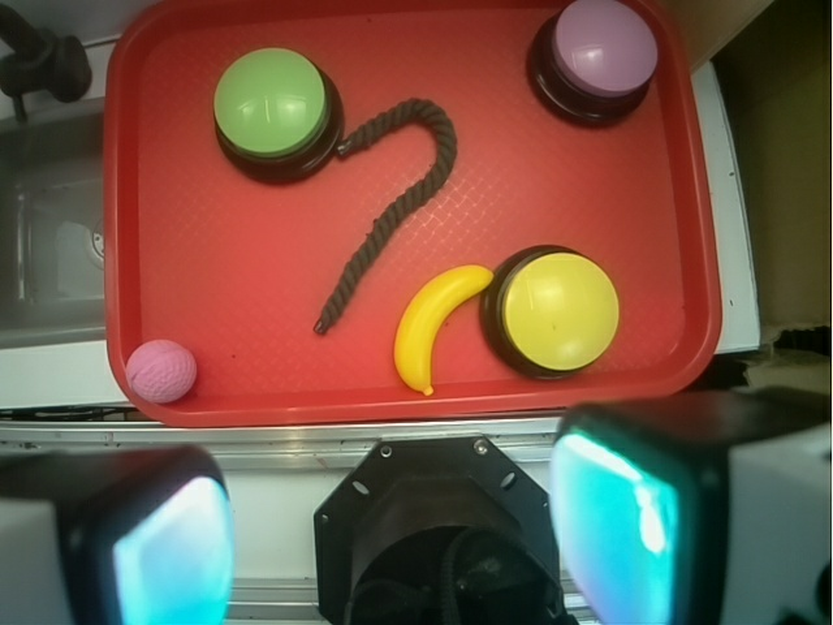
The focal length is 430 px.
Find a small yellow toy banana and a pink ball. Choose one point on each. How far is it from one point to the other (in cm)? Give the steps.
Small yellow toy banana: at (432, 327), depth ≈ 26.9 cm
Pink ball: at (160, 370), depth ≈ 25.0 cm
Offset across the image ≈ 16.4 cm
Depth offset = 26.9 - 25.0 = 1.9 cm
Straight-line distance = √(offset across the image² + depth offset²) = √(16.4² + 1.9²) = 16.5 cm
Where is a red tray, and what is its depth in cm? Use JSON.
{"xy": [195, 246], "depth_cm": 28.5}
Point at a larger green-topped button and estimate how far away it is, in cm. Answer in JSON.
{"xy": [275, 108], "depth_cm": 25.4}
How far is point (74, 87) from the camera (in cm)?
28.4
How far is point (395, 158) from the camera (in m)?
0.292
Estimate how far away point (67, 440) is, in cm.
27.6
